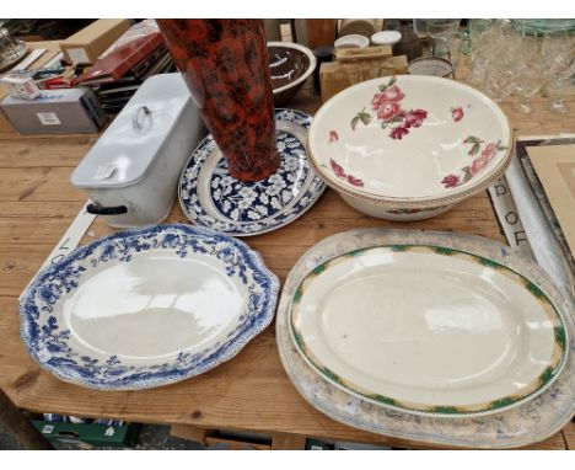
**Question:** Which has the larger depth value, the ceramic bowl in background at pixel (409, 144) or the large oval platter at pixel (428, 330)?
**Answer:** the ceramic bowl in background

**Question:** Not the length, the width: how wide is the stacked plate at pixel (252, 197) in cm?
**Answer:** 26.0 cm

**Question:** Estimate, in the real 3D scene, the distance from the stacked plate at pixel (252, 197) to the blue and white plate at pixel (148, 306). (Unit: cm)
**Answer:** 28.3 cm

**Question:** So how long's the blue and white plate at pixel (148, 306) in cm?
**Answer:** 43.8 cm

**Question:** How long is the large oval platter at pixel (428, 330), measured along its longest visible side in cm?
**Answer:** 40.6 cm

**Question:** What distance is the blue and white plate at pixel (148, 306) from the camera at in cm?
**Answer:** 89.7 cm

